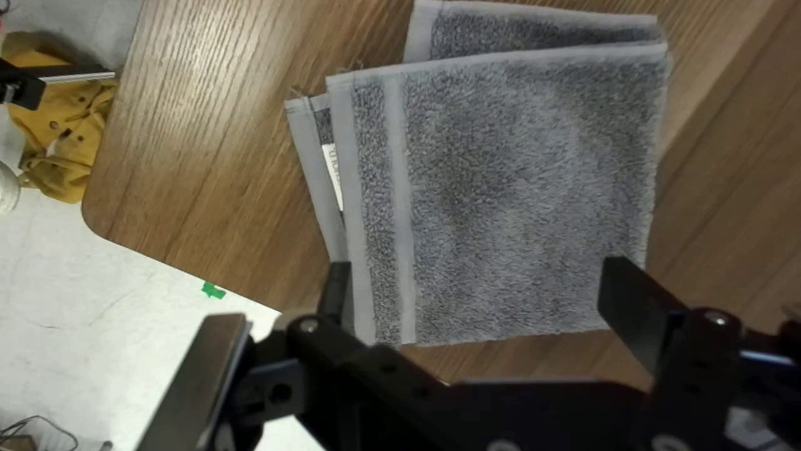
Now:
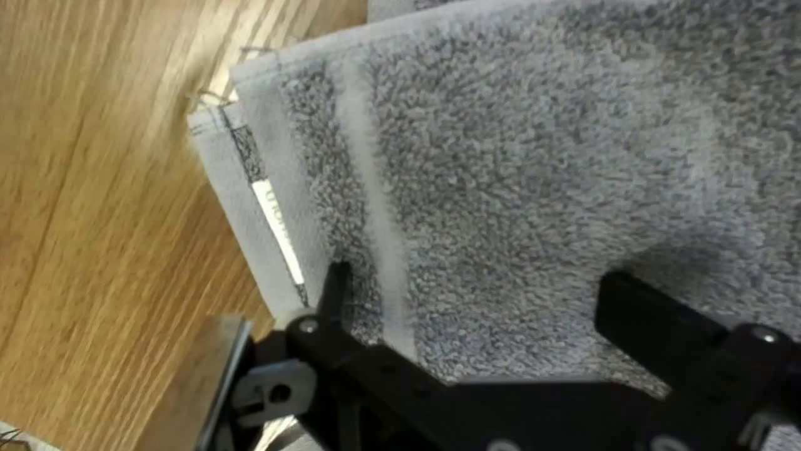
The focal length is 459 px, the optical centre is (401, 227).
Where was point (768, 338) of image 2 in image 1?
on the gripper
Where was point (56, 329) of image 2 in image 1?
[232, 195]
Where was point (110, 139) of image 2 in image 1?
[290, 42]
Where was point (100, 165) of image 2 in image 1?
[281, 61]
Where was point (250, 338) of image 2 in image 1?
on the gripper
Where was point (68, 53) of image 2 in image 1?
out of view
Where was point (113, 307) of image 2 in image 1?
[278, 173]
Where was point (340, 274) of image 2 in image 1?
on the gripper
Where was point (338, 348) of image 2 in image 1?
on the gripper
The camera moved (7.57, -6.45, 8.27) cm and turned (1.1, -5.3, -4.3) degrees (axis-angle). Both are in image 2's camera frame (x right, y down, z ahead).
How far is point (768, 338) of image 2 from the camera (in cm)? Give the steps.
In image 1: it moves with the camera, so can't triangulate
Estimated depth ≈ 11.2 cm
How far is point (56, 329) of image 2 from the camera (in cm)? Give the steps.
In image 1: (232, 195)
Lens distortion: small
Without the rotation = (232, 195) rotated by (-1.1, 5.3, 4.3) degrees = (281, 194)
Parallax in x = 281 − 56 = 225 px
Pixels from centre = 281 − 401 = -120 px
Depth = (focal length × move right − pixels from centre × move ahead) / parallax = (459 × 7.57 − (-120) × 8.27) / 225 = (3474.63 − (-992.4)) / 225 = 4467.03 / 225 = 19.9 cm
